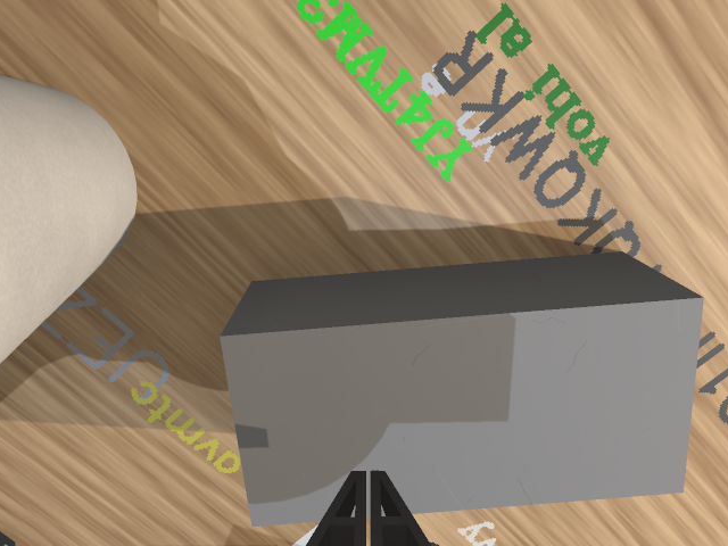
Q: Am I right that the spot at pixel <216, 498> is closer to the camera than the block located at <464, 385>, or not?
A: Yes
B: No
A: B
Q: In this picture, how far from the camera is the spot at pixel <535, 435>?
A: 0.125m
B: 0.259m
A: A
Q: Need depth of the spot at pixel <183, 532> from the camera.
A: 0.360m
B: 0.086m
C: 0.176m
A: C
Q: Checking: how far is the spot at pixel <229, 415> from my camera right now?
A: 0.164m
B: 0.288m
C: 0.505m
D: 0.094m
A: A
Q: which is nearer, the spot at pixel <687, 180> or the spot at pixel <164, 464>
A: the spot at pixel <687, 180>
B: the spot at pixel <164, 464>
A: A
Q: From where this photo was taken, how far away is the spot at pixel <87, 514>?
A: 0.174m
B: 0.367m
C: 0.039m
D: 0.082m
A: A
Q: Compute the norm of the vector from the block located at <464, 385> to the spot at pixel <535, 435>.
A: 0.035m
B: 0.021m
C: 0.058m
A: B
